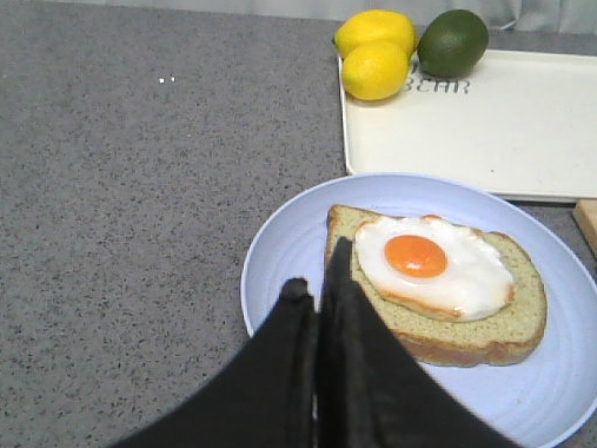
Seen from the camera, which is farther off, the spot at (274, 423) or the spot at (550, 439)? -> spot at (550, 439)
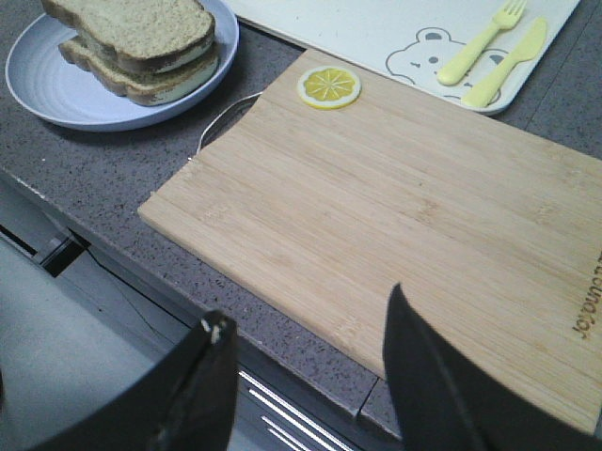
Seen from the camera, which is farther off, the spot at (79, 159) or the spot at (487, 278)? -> spot at (79, 159)
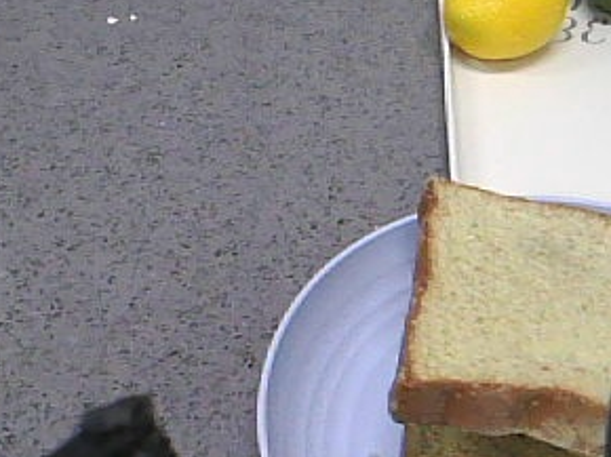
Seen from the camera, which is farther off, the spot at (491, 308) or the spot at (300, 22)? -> spot at (300, 22)
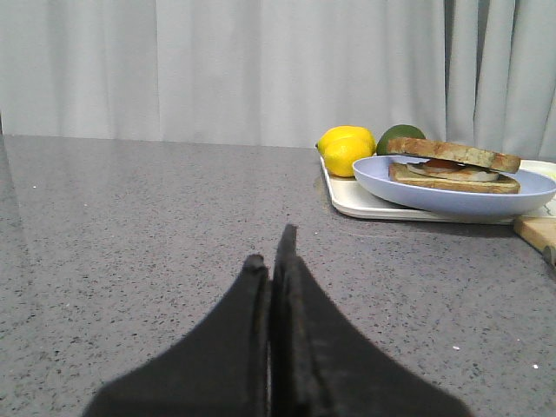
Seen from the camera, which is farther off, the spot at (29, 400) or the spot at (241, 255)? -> spot at (241, 255)
